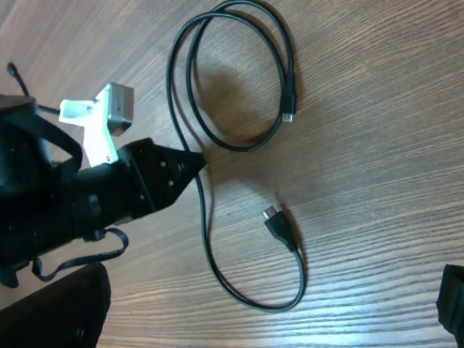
whats the distance to the plug at pixel 278,225 from the gripper fingers
Report lengths in centimeters. 26.6 cm
